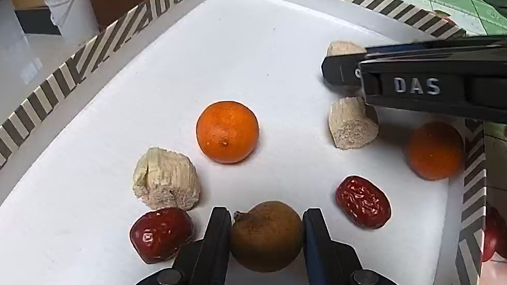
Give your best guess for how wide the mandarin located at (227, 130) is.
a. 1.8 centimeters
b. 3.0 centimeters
b. 3.0 centimeters
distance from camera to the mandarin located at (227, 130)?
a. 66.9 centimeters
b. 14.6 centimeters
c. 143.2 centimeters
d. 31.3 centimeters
b. 14.6 centimeters
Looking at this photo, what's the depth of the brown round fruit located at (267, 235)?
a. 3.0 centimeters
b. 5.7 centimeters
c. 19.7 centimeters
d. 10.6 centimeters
d. 10.6 centimeters
